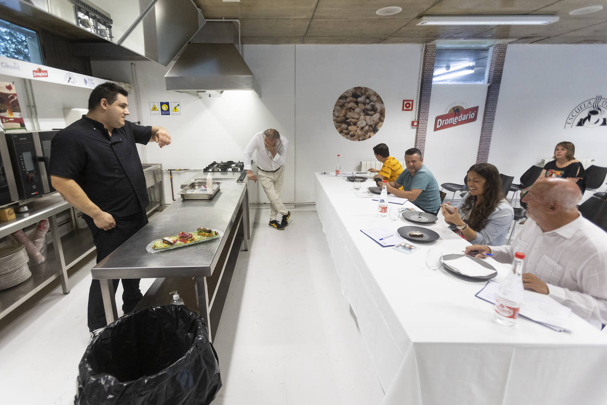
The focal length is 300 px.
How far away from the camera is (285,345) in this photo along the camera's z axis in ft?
7.50

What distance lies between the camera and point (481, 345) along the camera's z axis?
3.84 feet

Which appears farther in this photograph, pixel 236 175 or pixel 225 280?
pixel 236 175

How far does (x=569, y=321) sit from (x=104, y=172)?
8.90ft

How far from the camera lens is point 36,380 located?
6.45 feet

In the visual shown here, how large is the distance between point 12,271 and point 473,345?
340cm

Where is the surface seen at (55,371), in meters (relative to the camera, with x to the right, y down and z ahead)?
(-1.70, 1.15, 2.03)

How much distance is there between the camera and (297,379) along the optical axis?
2.00 m

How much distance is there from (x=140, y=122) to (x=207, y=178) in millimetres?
2888

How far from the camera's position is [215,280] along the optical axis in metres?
2.57

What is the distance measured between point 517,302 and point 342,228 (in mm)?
1516

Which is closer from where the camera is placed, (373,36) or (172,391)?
(172,391)

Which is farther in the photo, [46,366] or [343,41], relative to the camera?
[343,41]

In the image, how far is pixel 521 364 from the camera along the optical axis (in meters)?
1.18

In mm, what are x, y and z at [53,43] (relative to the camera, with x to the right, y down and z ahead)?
(-3274, -2082, 3906)

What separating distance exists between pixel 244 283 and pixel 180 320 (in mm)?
1572

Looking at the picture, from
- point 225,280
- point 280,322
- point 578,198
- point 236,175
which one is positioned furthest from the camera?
point 236,175

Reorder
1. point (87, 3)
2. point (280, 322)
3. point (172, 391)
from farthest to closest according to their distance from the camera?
point (280, 322)
point (87, 3)
point (172, 391)

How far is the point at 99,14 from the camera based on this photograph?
6.37ft

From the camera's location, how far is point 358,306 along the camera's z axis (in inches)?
82.4

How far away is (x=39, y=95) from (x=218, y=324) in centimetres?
362

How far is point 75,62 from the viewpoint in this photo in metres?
4.33

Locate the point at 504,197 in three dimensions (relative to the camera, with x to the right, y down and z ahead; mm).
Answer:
(1572, -36, 2334)
